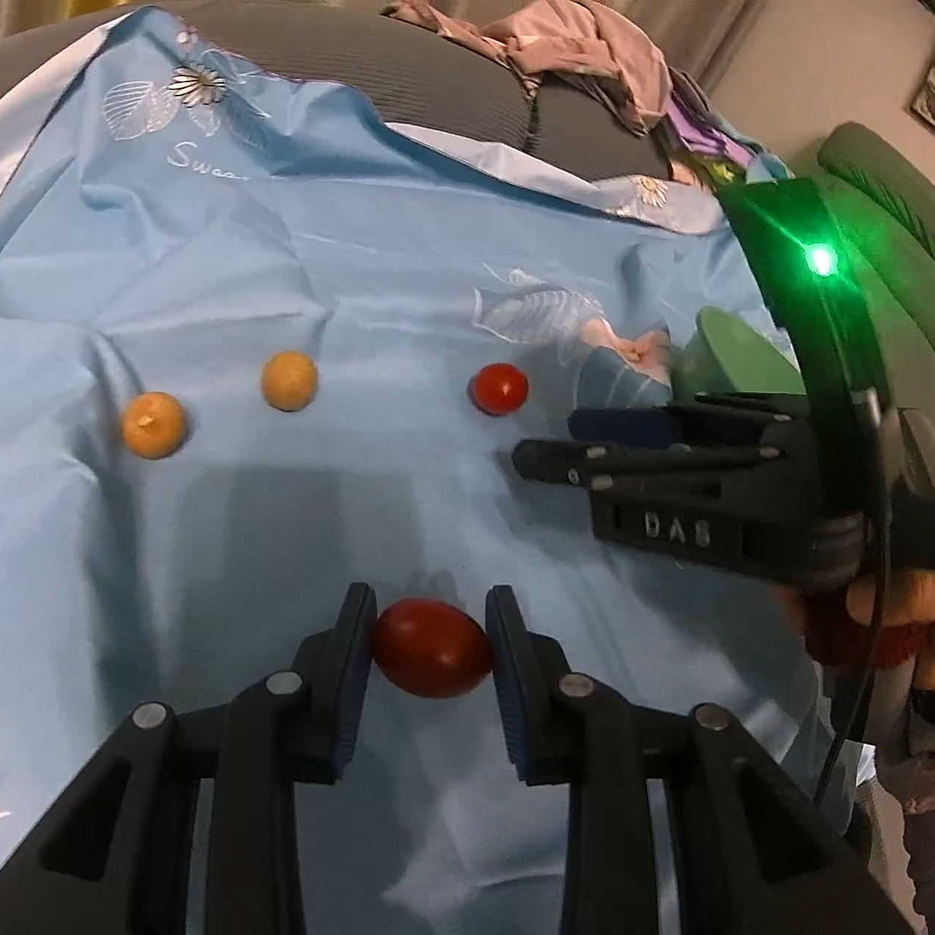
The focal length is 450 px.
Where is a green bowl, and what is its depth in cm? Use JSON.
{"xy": [750, 353], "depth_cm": 30.0}
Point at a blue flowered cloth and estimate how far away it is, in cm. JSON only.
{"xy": [202, 215], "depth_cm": 23.4}
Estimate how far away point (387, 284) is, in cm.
23.0
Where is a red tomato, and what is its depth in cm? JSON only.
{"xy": [433, 650], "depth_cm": 10.1}
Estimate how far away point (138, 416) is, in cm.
14.3
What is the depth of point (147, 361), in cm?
16.1
